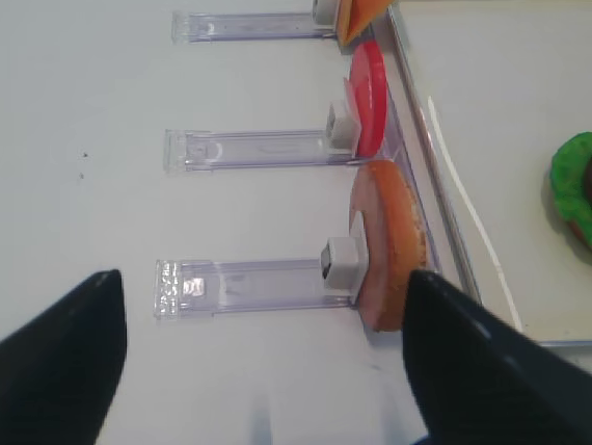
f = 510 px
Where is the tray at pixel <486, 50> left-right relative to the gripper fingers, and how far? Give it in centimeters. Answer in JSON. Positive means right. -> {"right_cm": 19.8}
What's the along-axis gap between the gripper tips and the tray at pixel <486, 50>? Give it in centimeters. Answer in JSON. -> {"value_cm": 34.8}
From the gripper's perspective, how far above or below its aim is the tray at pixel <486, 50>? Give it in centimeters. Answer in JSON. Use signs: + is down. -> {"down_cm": -0.6}
